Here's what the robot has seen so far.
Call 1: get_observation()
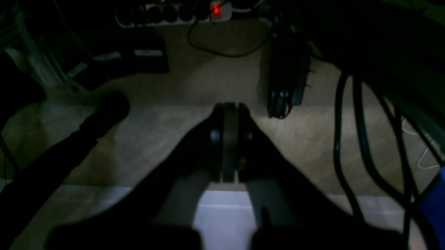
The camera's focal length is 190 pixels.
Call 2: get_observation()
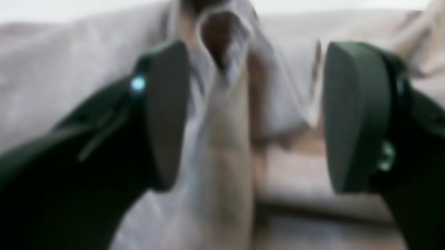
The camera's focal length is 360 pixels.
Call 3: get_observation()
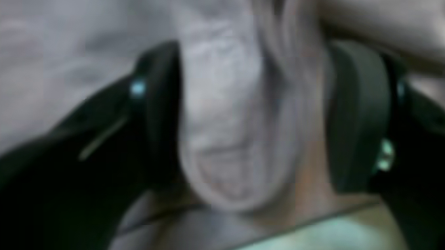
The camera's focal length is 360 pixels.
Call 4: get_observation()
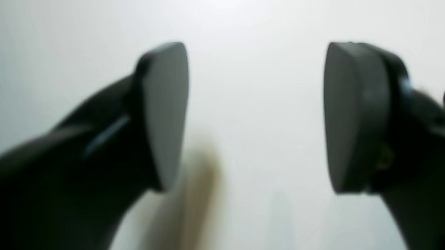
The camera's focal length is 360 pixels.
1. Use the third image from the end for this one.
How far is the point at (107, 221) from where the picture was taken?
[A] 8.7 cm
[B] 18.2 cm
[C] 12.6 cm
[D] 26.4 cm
A
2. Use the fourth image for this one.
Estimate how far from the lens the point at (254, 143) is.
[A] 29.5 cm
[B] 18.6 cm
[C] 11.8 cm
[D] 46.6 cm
B
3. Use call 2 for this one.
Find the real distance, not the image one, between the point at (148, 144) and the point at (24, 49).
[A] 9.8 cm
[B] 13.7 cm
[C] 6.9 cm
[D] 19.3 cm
B
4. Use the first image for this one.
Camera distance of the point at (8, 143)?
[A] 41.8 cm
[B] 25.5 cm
A
